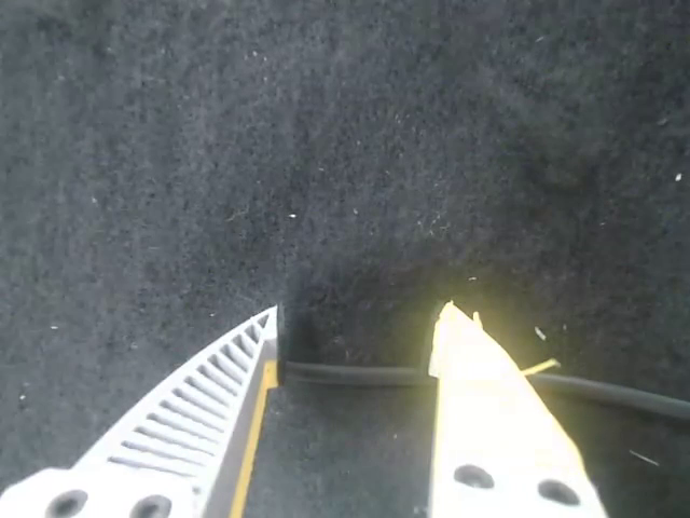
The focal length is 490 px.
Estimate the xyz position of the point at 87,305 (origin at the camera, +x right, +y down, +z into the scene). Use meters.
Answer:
(-0.066, 0.014, 0.132)

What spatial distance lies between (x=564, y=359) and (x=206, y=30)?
12.1cm

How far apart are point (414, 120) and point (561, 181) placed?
3.8 centimetres

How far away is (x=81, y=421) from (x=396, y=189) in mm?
105

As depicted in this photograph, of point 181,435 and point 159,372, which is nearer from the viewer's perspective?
point 181,435

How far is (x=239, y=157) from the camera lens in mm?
126

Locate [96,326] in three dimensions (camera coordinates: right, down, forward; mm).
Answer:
(-63, 20, 133)

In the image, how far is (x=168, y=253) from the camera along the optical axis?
0.425ft

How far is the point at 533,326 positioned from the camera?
12.1 cm

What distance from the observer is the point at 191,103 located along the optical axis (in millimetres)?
127

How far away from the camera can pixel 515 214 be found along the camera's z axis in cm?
12.0

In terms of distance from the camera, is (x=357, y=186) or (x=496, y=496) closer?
(x=496, y=496)

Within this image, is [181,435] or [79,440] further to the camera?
[79,440]

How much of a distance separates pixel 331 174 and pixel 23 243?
86 mm

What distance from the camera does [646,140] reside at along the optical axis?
0.381 ft

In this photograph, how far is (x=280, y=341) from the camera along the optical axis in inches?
4.86

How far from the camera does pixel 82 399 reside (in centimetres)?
13.4
